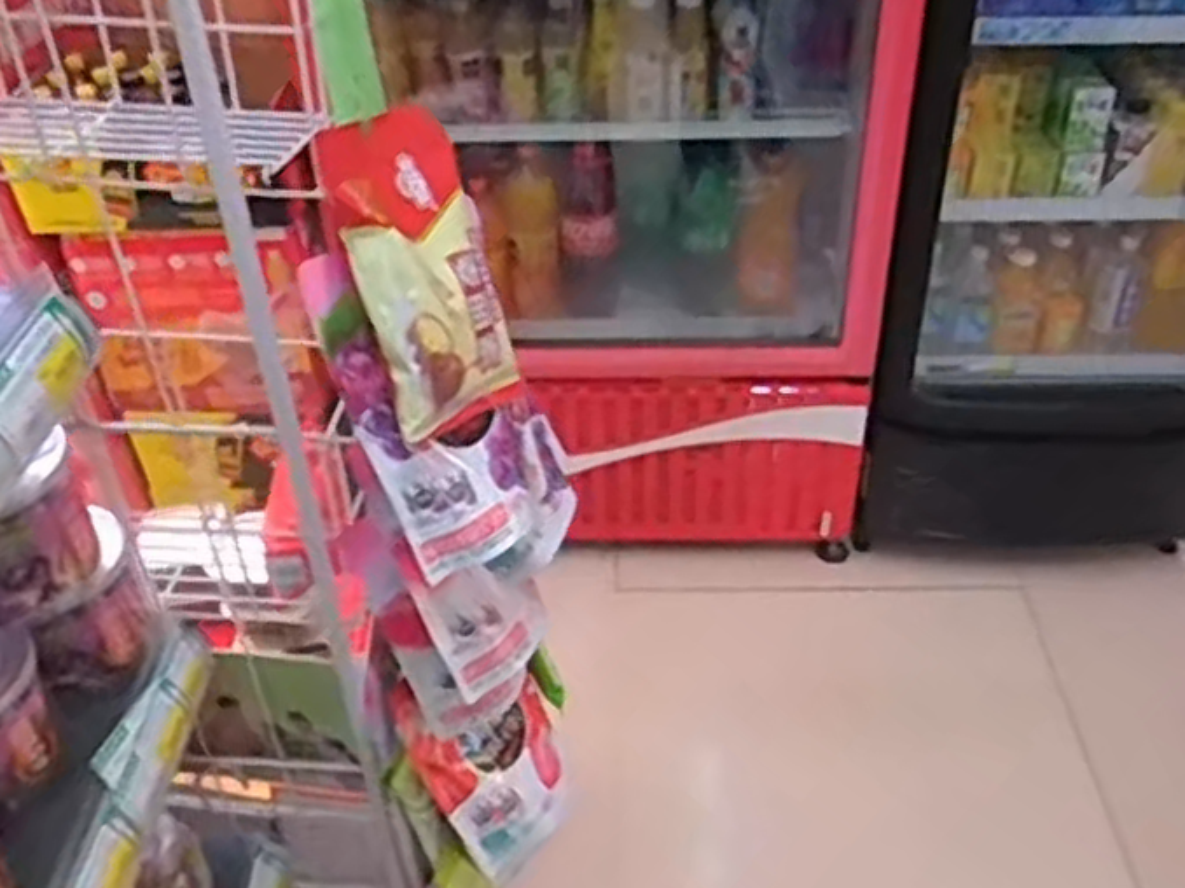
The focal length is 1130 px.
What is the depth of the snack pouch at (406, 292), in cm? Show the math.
Opposite edges: (374, 116), (474, 417)
Real size: about 16.3 cm
Size in pixels = sqrt((474 - 374)^2 + (417 - 116)^2) = 317 px
Depth = focal length * real size / size in pixels = 1130 * 16.3 / 317 = 58.1 cm
